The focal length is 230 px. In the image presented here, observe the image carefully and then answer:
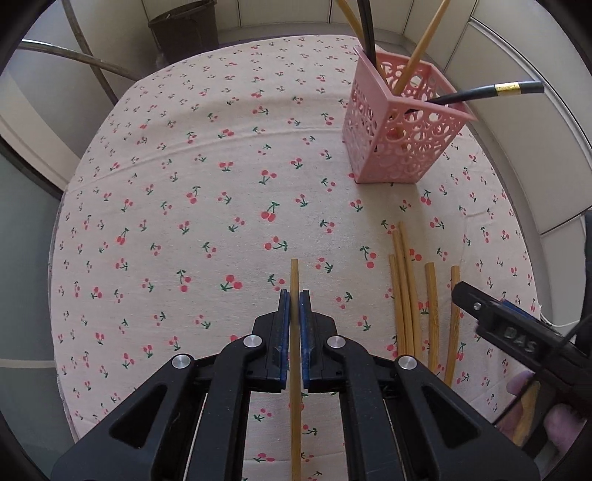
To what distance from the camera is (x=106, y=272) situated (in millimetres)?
167

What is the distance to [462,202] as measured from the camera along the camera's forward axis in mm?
197

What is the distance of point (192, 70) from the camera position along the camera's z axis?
25.4cm

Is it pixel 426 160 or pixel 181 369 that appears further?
pixel 426 160

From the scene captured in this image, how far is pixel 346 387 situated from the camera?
5.9cm

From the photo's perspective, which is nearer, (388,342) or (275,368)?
(275,368)

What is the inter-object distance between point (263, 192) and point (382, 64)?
0.15 meters

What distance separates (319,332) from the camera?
0.09 meters

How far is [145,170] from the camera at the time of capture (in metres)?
0.20

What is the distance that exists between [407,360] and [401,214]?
6.00 inches

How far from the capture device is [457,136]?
0.753ft

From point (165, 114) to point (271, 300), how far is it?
257mm

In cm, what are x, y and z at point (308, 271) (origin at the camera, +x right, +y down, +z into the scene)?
(1.0, 2.2, 17.3)

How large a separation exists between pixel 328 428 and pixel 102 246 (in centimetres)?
27.2

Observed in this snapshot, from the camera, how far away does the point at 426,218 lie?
0.19 metres

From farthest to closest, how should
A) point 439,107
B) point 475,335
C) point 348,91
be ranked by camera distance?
point 348,91, point 475,335, point 439,107

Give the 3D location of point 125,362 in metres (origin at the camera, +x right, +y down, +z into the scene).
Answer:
(-0.155, 0.110, 0.142)
